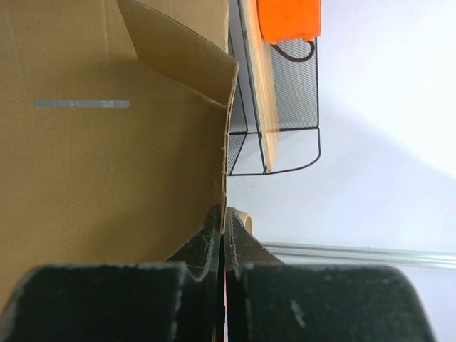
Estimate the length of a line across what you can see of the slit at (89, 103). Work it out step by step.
Actual span ≈ 5.9 cm
Endpoints: (33, 103), (130, 104)
Span in the image = √((130 - 33)² + (104 - 103)²) = 97 px
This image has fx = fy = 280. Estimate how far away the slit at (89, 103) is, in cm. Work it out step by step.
Depth = focal length · actual span / span in the image = 280 · 5.9 / 97 = 17.0 cm
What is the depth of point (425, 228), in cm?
66.2
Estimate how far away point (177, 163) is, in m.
0.168
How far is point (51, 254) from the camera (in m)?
0.166
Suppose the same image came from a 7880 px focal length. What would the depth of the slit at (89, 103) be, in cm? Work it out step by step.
Depth = focal length · actual span / span in the image = 7880 · 5.9 / 97 = 479.3 cm
